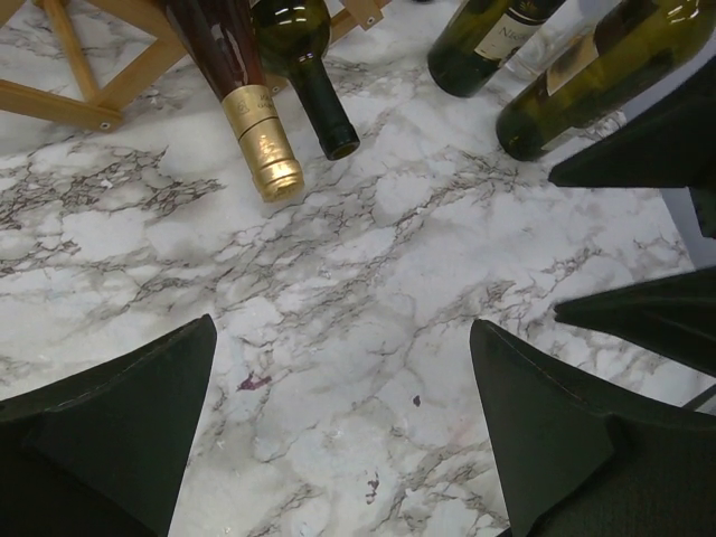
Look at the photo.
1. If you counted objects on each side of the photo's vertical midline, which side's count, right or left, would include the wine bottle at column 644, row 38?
right
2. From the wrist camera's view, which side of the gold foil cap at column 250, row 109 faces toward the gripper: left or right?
right
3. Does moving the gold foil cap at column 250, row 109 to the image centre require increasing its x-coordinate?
yes
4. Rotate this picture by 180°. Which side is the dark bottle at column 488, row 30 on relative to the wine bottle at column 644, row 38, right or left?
right
